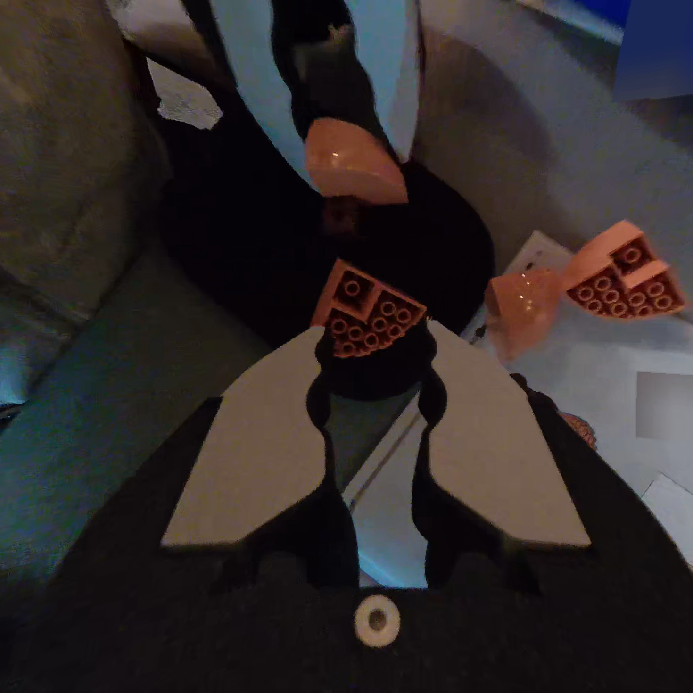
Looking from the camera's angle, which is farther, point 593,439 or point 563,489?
point 593,439

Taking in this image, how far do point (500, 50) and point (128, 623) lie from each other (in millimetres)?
292

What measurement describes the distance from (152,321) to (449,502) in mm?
218

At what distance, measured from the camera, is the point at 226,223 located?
21.9 centimetres

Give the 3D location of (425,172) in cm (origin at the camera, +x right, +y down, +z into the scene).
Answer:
(4.4, -9.2, 20.1)

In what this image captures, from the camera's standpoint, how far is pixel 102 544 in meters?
0.065

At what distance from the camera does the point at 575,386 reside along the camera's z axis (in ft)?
0.591

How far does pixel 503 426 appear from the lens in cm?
8.1

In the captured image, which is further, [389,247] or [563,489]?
[389,247]

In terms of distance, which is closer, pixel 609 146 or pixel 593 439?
pixel 593 439

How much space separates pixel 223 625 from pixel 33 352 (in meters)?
0.242

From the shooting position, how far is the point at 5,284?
0.641 feet

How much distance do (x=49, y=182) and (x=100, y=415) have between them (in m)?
0.123

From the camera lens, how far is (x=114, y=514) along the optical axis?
69mm

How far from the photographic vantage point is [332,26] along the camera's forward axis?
22.9 cm

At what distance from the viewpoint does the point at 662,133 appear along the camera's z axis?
0.191 metres

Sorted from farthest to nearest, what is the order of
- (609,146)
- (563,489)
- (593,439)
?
(609,146) → (593,439) → (563,489)

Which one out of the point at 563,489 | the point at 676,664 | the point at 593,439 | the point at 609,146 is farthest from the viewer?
the point at 609,146

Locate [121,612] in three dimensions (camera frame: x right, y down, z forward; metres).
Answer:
(-0.031, 0.038, 0.056)

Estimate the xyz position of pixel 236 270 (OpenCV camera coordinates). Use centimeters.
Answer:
(-5.7, -4.1, 21.4)

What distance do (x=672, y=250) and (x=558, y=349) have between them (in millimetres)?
77

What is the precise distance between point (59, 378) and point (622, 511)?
0.282m

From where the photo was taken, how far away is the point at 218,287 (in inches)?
8.48
